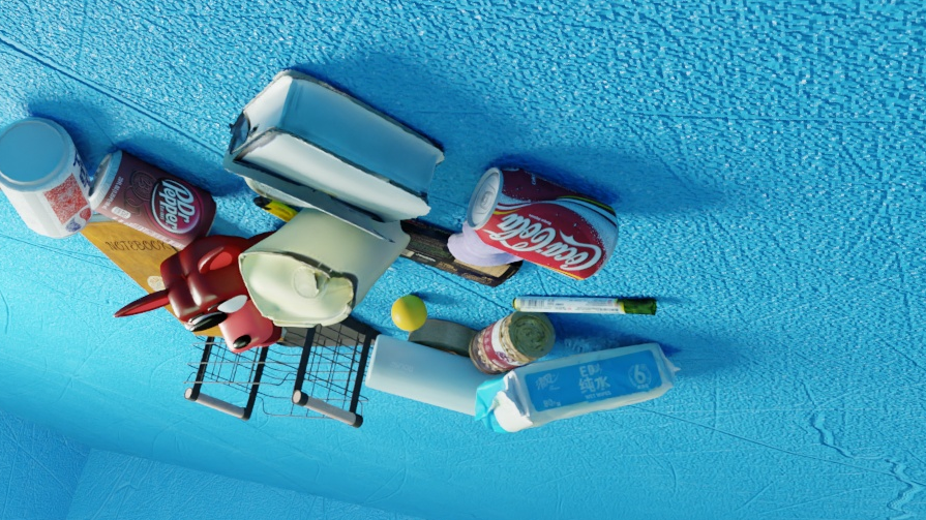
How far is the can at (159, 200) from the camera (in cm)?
91.8
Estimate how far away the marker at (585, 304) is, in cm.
93.9
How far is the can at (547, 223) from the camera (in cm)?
73.6
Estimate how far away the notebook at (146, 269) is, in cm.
110.1
